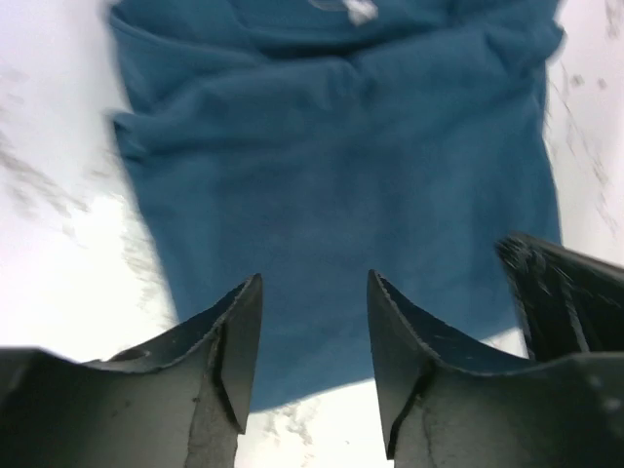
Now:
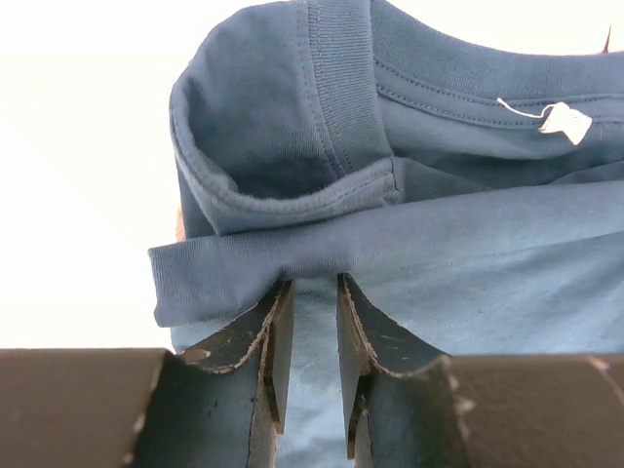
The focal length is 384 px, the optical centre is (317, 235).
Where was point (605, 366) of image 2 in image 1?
on the gripper
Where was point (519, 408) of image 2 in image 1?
on the gripper
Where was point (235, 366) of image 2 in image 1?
on the gripper
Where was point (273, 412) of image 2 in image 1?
on the gripper
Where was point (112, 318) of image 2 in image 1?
out of view
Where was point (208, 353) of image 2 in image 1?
on the gripper
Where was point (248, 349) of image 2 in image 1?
on the gripper
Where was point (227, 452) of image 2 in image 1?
on the gripper
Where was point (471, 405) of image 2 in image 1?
on the gripper
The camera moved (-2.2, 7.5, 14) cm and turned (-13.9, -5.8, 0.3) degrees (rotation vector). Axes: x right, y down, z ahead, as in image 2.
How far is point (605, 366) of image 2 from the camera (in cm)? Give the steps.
Match in image 1: it moves with the camera, so can't triangulate
Depth by eye ~ 3.3 cm
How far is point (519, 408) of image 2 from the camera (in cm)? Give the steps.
Match in image 1: it moves with the camera, so can't triangulate
Depth by eye ~ 3.0 cm
